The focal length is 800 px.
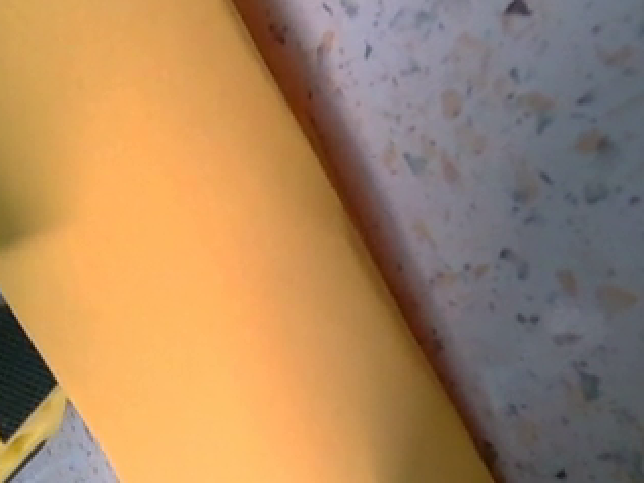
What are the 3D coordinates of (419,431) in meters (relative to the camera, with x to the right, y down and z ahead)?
(0.010, 0.020, 0.081)

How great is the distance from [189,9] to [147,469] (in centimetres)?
7.8

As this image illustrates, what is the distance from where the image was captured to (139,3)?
0.305ft

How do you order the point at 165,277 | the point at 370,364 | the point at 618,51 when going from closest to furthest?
the point at 618,51 < the point at 370,364 < the point at 165,277

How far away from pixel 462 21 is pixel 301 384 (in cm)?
4.5

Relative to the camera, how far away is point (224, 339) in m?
0.101

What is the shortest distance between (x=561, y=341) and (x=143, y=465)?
0.088 meters

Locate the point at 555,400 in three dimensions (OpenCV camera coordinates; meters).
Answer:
(0.021, 0.014, 0.070)

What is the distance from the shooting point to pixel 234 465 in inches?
4.35

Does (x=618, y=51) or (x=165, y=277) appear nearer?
(x=618, y=51)

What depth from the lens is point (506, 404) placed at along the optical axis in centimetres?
7.5

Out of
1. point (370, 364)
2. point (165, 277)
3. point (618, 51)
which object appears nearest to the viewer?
point (618, 51)

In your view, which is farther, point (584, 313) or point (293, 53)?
point (293, 53)

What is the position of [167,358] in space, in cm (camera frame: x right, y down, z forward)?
(-2.2, 1.7, 11.4)

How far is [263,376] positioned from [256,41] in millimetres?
39

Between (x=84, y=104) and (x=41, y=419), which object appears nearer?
(x=84, y=104)

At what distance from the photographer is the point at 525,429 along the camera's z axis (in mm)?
74

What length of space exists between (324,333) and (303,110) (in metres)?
0.024

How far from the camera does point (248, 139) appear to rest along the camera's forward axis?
0.087 m

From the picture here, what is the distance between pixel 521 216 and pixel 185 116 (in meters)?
0.043

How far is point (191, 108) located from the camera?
0.092 m

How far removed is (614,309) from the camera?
0.204ft

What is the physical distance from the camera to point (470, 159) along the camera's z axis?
0.231 feet
